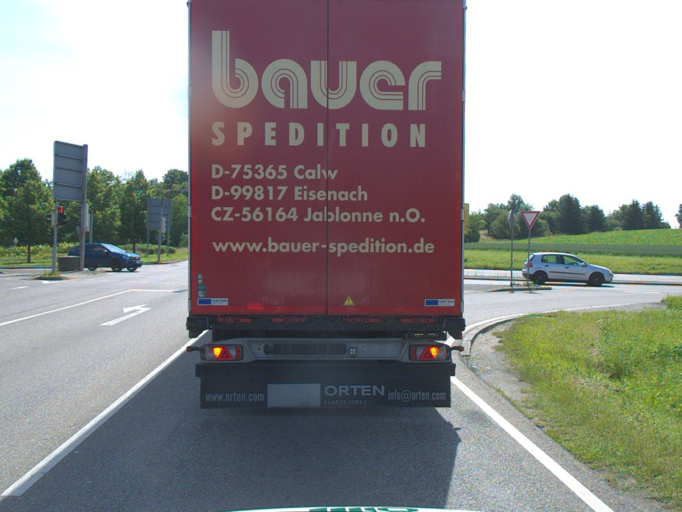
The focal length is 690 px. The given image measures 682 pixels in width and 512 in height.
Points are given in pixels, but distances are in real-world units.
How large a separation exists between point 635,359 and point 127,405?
8818mm

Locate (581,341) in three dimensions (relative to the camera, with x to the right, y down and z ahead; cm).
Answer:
(482, 163, 1395)

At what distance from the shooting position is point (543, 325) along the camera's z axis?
15.1m

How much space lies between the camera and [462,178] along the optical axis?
634 cm

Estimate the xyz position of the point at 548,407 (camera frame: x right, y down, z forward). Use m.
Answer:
(2.13, 1.49, 7.14)

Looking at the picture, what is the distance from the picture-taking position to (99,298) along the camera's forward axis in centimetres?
1960

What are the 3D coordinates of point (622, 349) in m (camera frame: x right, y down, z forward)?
(5.01, 1.58, 12.37)

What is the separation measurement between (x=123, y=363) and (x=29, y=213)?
225ft

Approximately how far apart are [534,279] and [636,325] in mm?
19505

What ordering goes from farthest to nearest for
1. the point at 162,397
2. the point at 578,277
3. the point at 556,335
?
the point at 578,277 → the point at 556,335 → the point at 162,397

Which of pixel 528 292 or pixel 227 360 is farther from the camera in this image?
pixel 528 292

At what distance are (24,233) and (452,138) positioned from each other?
2898 inches

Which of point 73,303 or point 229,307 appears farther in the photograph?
point 73,303

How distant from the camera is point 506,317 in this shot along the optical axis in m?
16.5

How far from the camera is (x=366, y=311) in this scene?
20.8 ft

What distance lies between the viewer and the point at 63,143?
113ft

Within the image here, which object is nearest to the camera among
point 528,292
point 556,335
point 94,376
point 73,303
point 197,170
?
point 197,170

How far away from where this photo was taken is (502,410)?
22.0 feet

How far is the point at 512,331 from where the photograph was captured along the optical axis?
1393 centimetres

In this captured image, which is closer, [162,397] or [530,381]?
[162,397]

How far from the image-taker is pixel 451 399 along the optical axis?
6.31 metres

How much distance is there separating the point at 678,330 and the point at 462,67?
1018 cm

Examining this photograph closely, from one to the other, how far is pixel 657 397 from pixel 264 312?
15.9ft
